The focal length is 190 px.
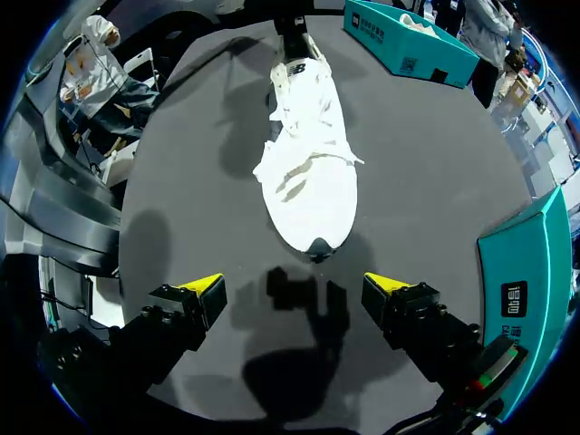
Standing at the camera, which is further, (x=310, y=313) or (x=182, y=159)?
(x=182, y=159)

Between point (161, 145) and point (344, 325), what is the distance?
0.436 meters

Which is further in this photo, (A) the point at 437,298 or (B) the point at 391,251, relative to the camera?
(B) the point at 391,251

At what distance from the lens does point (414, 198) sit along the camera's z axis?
0.767 ft

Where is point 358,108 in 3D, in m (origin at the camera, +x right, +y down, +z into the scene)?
(0.114, -0.178, 0.295)

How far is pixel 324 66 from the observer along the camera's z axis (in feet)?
0.635

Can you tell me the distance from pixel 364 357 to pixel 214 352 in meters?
0.192

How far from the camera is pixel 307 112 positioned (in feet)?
0.605

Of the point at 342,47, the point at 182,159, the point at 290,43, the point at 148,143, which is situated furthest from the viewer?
the point at 342,47

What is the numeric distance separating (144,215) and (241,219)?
18.9cm

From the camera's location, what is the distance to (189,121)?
317 millimetres

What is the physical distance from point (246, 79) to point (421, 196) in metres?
0.413

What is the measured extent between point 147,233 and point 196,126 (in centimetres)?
21.5

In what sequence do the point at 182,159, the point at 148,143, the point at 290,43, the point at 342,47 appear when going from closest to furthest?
the point at 290,43 < the point at 182,159 < the point at 148,143 < the point at 342,47

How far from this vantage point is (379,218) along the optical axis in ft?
0.751

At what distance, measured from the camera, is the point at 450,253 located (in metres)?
0.202

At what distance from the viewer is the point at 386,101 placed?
0.299 meters

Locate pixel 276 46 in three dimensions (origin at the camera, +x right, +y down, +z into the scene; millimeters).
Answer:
(-50, -467, 407)

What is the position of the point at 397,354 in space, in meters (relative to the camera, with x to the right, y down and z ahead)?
(0.133, 0.188, 0.166)

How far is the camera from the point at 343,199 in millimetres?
175

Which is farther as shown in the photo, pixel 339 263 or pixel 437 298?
pixel 339 263

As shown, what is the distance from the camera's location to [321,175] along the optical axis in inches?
6.91

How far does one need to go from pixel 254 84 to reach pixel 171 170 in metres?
0.241
